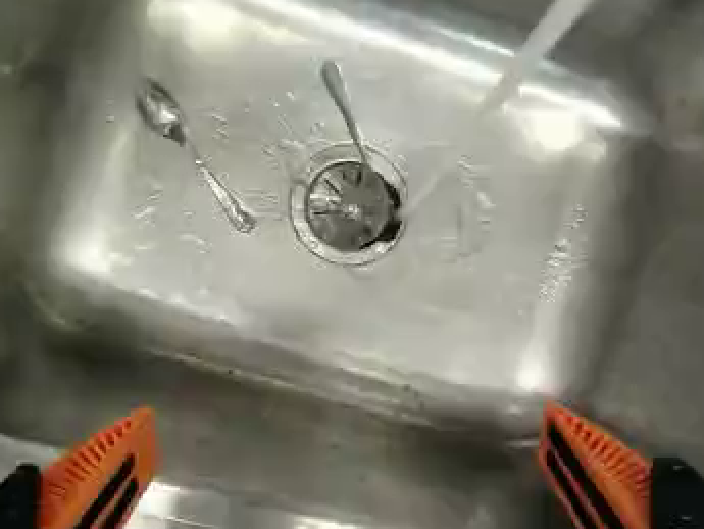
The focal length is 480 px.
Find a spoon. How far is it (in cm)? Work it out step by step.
Pixel: (160, 113)
Edges: (140, 88), (256, 223)
Size in pixels = √((256 - 140)² + (223 - 88)²) = 178 px
Physical size ≈ 14.7 cm
Depth = focal length · physical size / size in pixels = 480 · 14.7 / 178 = 39.6 cm
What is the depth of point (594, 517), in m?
0.140
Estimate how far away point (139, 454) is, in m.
0.168
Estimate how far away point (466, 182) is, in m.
0.438
